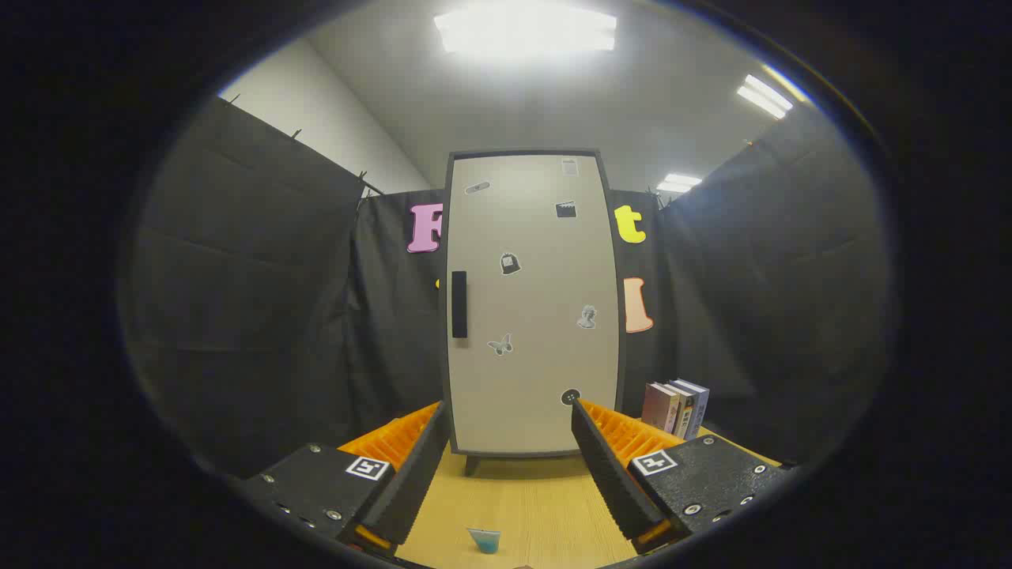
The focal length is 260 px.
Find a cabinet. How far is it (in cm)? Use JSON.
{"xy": [531, 304], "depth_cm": 48.5}
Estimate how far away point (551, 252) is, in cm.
49.0
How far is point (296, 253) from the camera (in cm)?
89.7
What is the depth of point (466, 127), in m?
1.80
